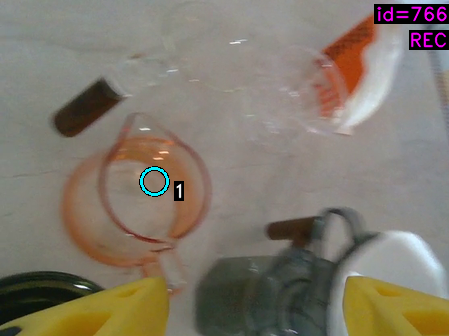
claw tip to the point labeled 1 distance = 23 centimetres
